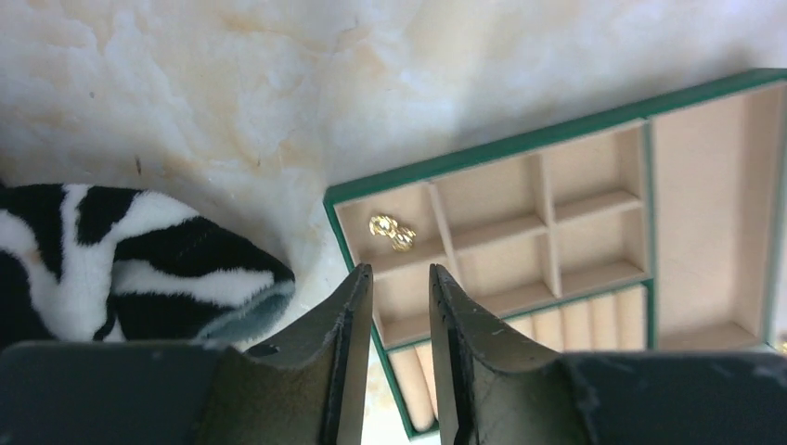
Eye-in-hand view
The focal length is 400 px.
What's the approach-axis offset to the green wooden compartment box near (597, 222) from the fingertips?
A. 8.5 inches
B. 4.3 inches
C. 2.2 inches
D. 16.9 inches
C

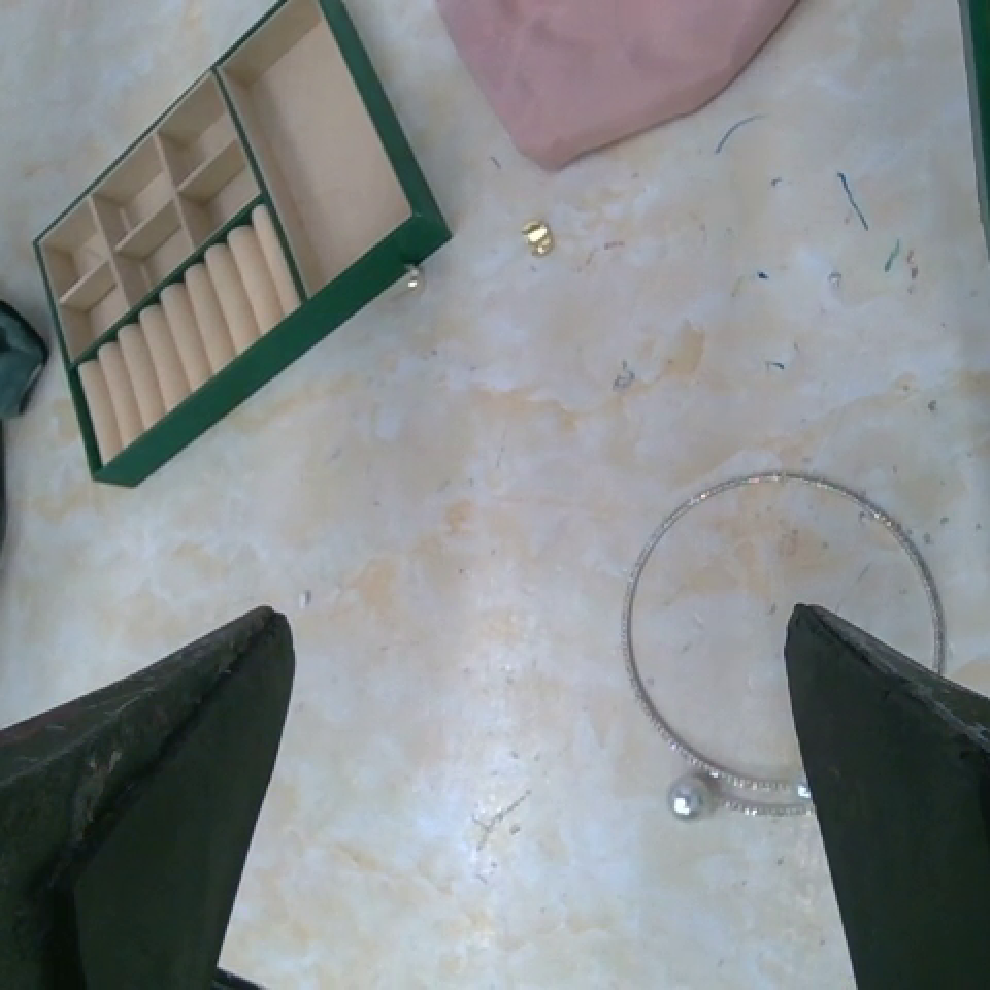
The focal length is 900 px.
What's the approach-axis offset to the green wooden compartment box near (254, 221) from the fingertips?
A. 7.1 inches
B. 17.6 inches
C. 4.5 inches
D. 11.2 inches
D

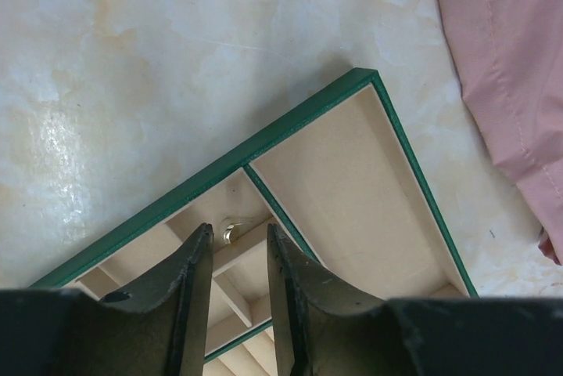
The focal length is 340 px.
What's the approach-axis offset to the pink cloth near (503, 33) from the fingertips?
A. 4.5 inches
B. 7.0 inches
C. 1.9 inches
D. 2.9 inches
D

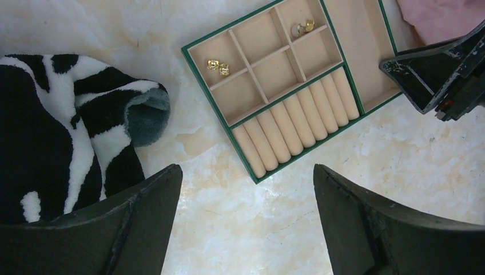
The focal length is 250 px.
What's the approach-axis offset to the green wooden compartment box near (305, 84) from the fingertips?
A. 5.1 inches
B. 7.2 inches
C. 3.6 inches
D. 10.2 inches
A

